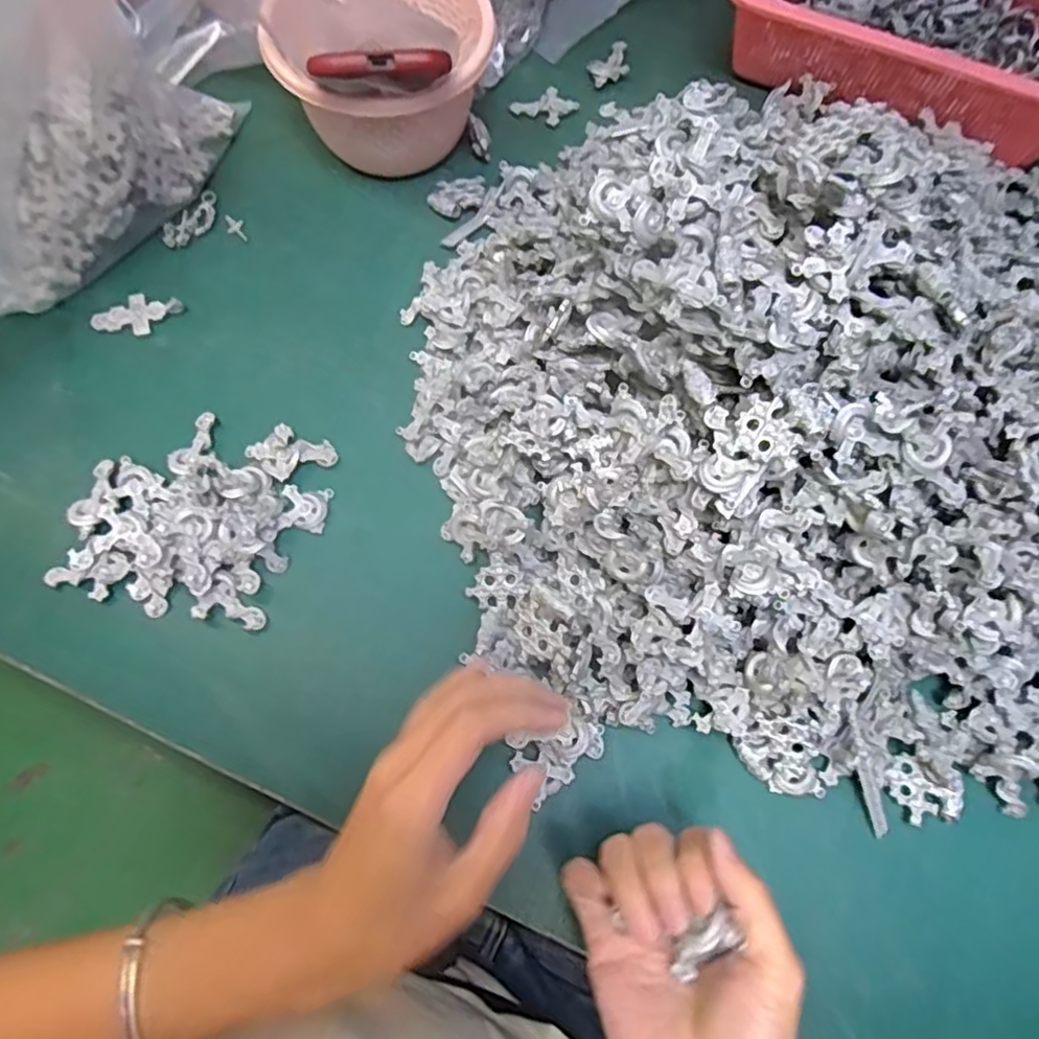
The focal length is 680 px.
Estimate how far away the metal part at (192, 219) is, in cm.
48.9
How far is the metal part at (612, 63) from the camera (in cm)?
55.1
